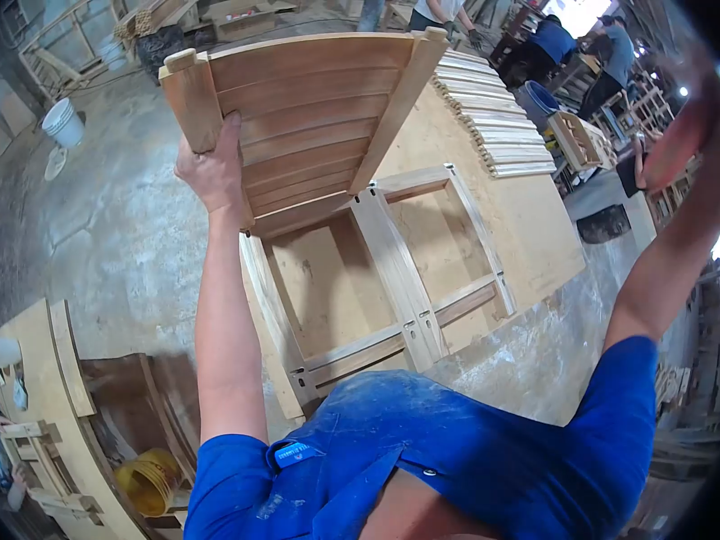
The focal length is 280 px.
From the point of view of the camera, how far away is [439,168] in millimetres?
699

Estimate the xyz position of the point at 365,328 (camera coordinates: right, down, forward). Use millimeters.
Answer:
(14, 132, 620)

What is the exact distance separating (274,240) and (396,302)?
30.5 centimetres

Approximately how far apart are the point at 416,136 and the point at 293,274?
55.2 cm

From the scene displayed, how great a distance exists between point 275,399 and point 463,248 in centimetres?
60.3

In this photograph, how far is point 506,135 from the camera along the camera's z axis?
0.82 m

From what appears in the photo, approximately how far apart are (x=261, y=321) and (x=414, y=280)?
13.74 inches

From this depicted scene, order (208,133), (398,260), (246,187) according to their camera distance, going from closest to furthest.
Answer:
(208,133) < (246,187) < (398,260)

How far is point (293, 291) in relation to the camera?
1.953ft

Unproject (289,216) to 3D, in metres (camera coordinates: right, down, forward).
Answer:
(-0.154, -0.118, 0.589)

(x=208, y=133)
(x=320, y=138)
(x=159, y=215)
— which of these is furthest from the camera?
(x=159, y=215)

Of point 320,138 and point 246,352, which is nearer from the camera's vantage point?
point 246,352

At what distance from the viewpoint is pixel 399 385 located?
39.7cm

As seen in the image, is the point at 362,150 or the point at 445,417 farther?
the point at 362,150

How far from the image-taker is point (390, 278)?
0.60m

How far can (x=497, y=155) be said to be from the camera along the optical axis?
31.12 inches

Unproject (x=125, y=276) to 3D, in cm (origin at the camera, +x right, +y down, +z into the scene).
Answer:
(-134.3, 4.6, 117.5)

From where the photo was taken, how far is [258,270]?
54.7cm

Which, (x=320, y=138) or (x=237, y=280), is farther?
(x=320, y=138)

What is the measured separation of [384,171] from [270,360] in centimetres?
55.5

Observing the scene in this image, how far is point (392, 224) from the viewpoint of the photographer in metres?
0.63

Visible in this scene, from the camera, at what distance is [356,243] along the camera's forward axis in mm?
656

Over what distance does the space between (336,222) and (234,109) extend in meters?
0.42
